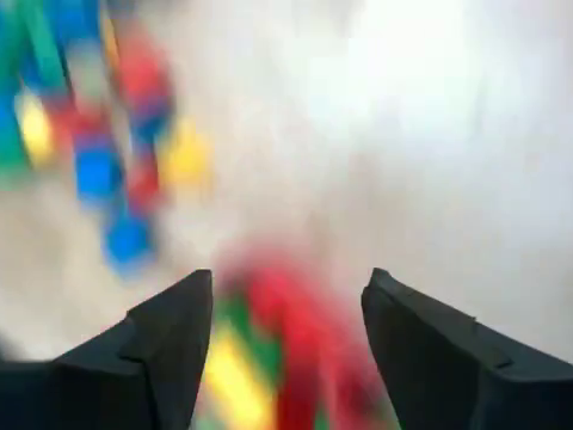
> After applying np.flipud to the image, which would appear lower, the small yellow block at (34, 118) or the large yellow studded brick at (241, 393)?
the small yellow block
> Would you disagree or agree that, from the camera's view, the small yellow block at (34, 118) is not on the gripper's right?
agree
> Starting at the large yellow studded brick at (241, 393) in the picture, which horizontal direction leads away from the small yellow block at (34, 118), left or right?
right
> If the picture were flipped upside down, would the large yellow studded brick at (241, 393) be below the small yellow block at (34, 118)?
no
